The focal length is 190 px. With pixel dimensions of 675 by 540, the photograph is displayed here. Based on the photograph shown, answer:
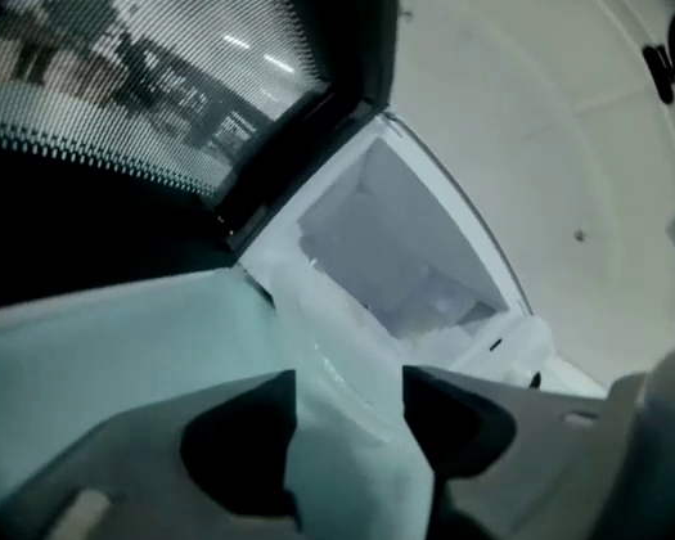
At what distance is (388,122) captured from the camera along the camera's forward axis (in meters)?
0.16

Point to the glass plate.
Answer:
[350,464]

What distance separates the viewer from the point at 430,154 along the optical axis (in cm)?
16.3

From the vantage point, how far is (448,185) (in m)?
0.17

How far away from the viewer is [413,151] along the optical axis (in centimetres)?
16.3

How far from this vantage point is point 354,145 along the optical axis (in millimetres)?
163

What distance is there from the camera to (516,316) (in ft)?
0.65

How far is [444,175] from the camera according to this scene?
0.545 ft
